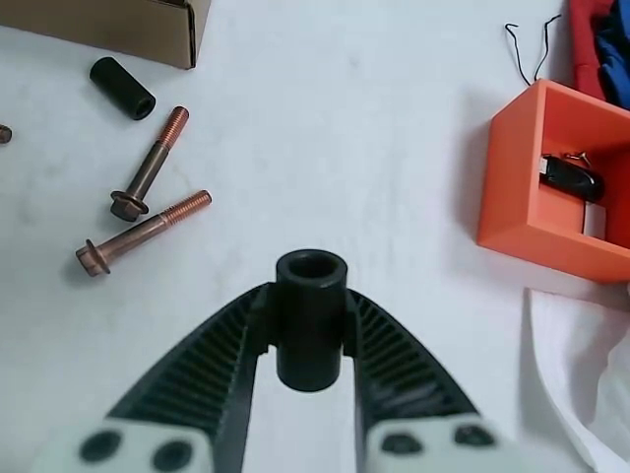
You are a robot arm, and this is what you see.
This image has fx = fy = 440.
Q1. Given the spot at x=529, y=81 and the spot at x=400, y=186, return the one farther from the camera.
A1. The spot at x=529, y=81.

Q2. Given the spot at x=300, y=371 and the spot at x=466, y=107, return the one farther from the camera.
A2. The spot at x=466, y=107.

Q3. Given the spot at x=233, y=99 and the spot at x=128, y=205, return the one farther from the camera.
A3. The spot at x=233, y=99.

Q4. What is the Euclidean distance between the spot at x=300, y=371 and the spot at x=466, y=107? [inches]
A4. 9.9in.

